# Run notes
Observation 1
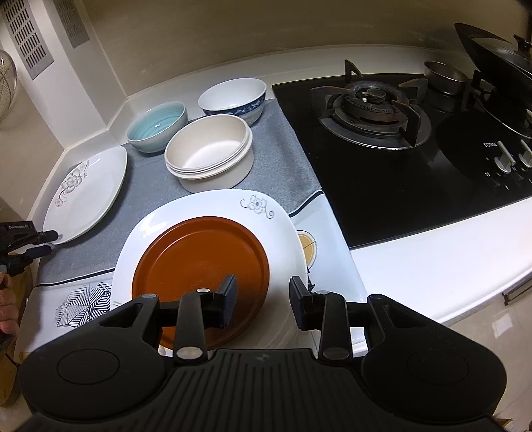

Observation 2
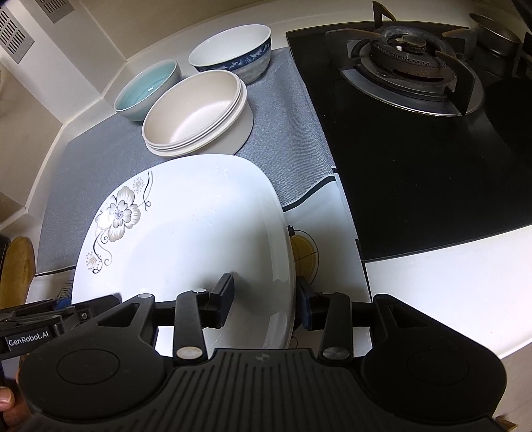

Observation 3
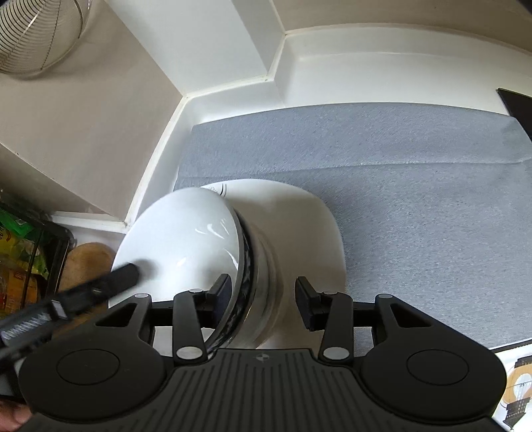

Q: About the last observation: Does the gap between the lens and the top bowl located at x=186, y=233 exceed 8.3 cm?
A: Yes.
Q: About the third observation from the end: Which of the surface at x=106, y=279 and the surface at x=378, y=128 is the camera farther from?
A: The surface at x=378, y=128.
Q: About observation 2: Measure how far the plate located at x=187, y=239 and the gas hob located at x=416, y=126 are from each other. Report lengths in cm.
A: 23.6 cm.
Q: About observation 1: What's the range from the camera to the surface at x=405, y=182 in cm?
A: 27.9 cm.
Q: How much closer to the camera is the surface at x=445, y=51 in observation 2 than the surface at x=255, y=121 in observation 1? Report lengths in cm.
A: 20.9 cm.
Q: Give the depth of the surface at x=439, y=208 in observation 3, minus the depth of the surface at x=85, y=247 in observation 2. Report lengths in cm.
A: 2.7 cm.
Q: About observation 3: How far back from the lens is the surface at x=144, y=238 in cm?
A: 16.4 cm.
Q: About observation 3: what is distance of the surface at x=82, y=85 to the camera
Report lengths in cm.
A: 19.1 cm.
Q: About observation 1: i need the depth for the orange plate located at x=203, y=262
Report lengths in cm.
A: 24.8 cm.
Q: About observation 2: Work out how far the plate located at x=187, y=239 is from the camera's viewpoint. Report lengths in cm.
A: 18.5 cm.
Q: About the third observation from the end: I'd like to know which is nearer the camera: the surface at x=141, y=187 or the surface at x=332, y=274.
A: The surface at x=332, y=274.
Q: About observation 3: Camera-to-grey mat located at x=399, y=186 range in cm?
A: 23.3 cm.
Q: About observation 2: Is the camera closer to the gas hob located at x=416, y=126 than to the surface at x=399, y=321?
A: No.
